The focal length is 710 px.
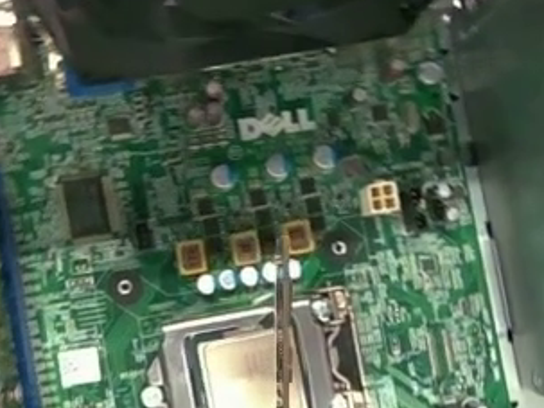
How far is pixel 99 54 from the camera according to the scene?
175 mm

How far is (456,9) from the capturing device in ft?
0.858

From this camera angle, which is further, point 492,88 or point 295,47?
point 492,88

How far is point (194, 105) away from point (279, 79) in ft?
0.103

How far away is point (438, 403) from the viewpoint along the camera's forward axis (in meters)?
0.248

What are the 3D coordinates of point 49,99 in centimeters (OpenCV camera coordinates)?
(-7.7, -3.6, 24.4)

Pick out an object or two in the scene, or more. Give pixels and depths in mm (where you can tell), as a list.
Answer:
- silver processor [246, 383]: 235 mm
- ram [279, 353]

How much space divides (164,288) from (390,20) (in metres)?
0.114

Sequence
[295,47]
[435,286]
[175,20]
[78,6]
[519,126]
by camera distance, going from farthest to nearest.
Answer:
1. [435,286]
2. [519,126]
3. [295,47]
4. [175,20]
5. [78,6]

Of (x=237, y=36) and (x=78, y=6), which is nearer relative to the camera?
(x=78, y=6)

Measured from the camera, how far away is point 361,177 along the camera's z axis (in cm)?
25.2

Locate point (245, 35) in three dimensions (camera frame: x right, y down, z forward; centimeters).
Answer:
(-0.7, -4.6, 19.7)

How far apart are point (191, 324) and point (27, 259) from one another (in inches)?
2.36

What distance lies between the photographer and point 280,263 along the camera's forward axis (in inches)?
9.55

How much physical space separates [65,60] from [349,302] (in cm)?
12.6

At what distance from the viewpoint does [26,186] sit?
241mm

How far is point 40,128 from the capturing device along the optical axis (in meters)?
0.243

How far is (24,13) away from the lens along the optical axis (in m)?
0.227
